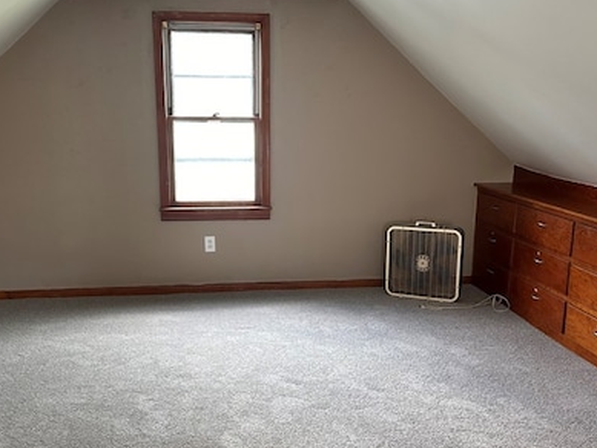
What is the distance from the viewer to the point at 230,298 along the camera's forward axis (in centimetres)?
450

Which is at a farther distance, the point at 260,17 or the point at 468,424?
the point at 260,17

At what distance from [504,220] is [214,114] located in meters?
2.02

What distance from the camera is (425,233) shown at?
449 cm

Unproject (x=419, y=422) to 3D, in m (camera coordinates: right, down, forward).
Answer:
(0.50, 0.83, 2.78)

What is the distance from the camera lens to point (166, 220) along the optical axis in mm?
4515

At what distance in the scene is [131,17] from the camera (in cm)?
428

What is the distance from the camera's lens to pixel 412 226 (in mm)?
4619

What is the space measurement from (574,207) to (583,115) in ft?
2.34

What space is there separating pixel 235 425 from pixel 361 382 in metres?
0.72

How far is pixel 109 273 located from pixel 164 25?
1669 millimetres

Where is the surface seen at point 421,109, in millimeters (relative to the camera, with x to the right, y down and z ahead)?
(833, -774, 4686)

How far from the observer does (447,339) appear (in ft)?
12.4

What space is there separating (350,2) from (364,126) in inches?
31.4

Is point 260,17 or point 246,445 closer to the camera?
point 246,445

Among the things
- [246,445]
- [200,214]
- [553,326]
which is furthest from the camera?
[200,214]

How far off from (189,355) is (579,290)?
2.07m

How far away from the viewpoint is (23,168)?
432 centimetres

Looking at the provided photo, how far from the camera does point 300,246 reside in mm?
4701

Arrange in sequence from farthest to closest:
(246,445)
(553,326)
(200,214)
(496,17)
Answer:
(200,214)
(553,326)
(496,17)
(246,445)

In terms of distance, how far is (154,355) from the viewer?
11.4 feet

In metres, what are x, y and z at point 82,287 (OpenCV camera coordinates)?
(-1.47, 0.43, 4.52)

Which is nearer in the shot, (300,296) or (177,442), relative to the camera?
(177,442)
